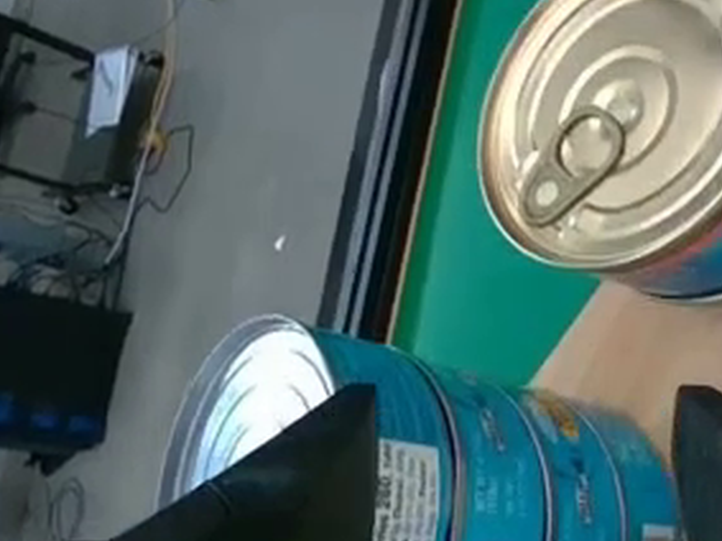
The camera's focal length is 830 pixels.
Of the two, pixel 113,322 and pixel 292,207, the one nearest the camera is pixel 292,207.
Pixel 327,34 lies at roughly 2.06 m from the camera.
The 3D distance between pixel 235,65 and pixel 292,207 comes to 0.61 m.
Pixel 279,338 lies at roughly 0.19 m from the camera.
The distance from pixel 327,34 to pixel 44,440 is 1.38 m.
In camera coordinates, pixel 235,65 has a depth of 2.39 m.
